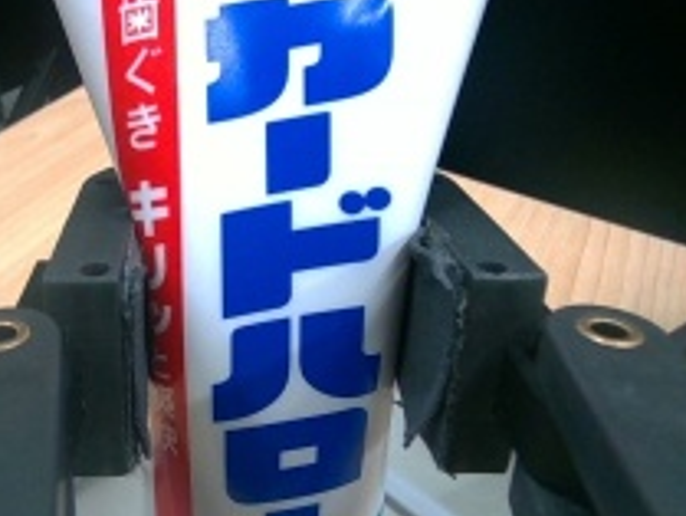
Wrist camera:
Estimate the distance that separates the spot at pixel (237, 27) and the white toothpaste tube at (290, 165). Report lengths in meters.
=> 0.017 m
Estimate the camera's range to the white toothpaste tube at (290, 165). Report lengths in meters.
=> 0.083 m
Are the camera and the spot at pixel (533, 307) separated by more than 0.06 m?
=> yes
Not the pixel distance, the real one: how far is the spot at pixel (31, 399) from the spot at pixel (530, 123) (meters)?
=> 0.577 m
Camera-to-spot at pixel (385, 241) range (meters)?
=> 0.091 m
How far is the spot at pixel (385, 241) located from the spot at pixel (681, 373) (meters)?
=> 0.033 m
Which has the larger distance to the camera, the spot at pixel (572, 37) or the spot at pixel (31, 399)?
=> the spot at pixel (572, 37)
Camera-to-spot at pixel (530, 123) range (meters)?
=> 0.598 m
